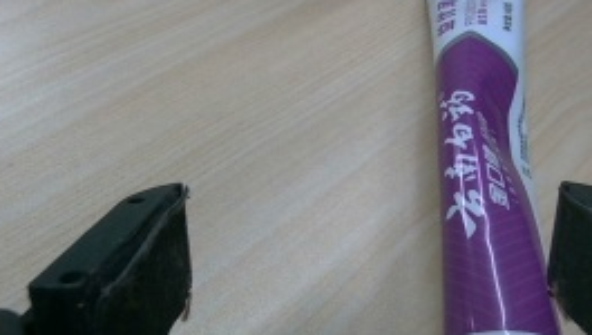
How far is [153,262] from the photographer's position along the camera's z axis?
0.263ft

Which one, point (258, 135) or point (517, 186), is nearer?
point (517, 186)

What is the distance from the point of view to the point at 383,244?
5.94 inches

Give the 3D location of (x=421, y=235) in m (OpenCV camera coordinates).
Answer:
(0.040, 0.022, 0.153)

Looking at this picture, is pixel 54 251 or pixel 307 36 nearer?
pixel 54 251

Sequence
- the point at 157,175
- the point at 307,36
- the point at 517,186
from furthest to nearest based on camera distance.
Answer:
1. the point at 307,36
2. the point at 157,175
3. the point at 517,186

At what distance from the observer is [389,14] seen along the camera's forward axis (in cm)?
21.9

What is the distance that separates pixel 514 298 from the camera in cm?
11.4

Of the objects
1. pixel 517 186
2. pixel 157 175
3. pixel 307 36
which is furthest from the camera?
pixel 307 36

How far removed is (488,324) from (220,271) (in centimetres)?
7.5

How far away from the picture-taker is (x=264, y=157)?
16.9cm

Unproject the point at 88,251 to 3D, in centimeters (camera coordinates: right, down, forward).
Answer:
(-3.0, 1.2, 7.2)

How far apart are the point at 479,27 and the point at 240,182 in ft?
0.341

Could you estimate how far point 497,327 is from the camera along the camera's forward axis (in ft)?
0.366

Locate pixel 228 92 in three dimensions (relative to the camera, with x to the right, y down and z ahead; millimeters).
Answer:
(-25, -28, 186)

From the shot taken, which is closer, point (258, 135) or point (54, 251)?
point (54, 251)

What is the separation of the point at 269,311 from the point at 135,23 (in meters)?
0.136

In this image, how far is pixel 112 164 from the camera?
6.48 inches

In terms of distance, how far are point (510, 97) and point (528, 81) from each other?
4.0 centimetres

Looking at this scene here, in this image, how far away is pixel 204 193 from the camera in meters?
0.159

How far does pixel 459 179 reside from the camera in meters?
0.135

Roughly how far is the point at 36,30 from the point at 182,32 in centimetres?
5.7
